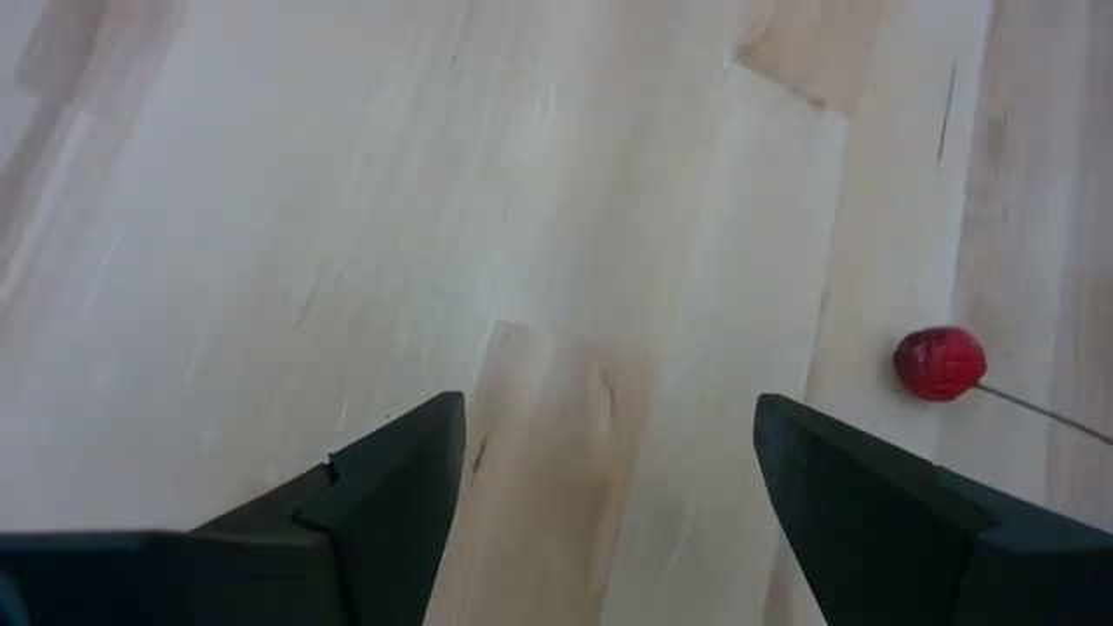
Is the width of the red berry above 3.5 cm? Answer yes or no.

No

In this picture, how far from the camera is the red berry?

Around 15.2 cm

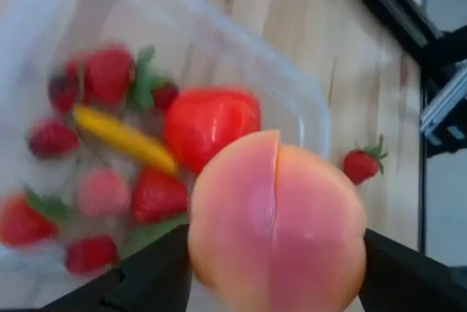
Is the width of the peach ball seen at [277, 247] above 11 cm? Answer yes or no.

No

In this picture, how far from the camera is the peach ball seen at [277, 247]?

Around 8.1 cm

